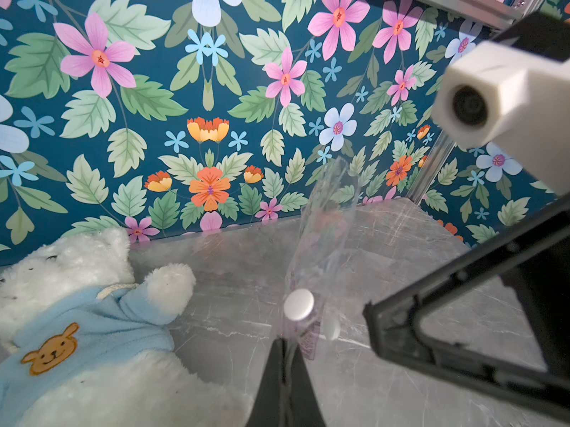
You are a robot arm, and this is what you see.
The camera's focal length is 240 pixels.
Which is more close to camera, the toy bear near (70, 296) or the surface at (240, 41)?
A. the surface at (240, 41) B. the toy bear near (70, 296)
B.
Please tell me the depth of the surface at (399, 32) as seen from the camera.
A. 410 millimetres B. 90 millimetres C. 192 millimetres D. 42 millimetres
A.
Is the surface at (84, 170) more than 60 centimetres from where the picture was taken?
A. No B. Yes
A.
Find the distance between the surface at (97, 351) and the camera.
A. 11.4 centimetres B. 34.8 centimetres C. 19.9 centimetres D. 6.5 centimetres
C.
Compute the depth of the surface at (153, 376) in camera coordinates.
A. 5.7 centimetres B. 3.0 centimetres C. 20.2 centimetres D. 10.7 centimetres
C.
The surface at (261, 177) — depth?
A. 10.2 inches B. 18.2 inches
B.
